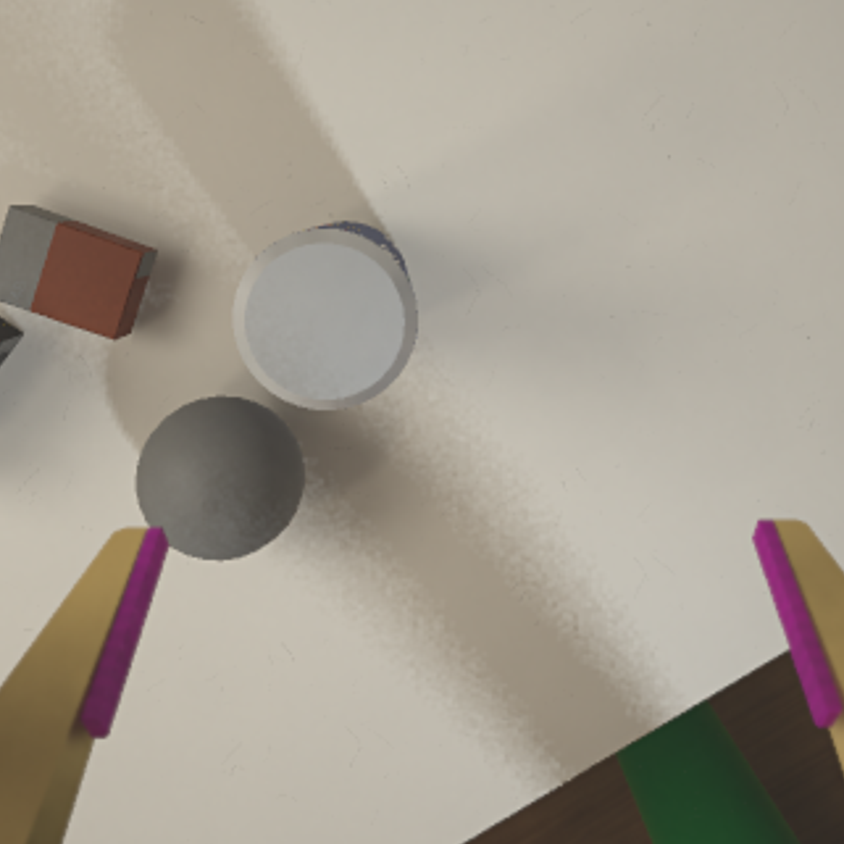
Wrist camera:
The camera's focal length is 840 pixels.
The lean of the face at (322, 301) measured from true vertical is 90 deg.
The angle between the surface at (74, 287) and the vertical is 90 deg.
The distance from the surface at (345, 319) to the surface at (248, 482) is 109 mm.
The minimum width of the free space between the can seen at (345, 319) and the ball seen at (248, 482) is 33 mm.
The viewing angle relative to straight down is 15 deg.
